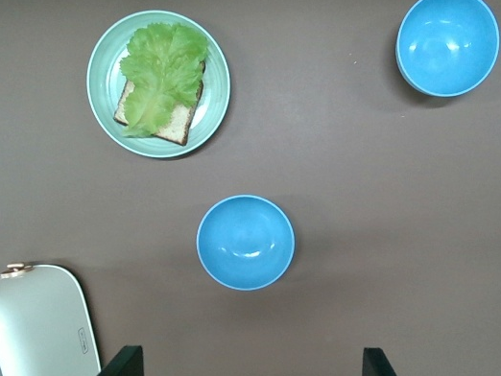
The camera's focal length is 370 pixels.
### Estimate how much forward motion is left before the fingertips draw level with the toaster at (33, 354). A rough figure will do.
around 26 cm

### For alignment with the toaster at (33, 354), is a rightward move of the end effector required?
no

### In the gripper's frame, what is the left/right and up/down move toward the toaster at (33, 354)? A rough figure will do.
left 28 cm / down 13 cm

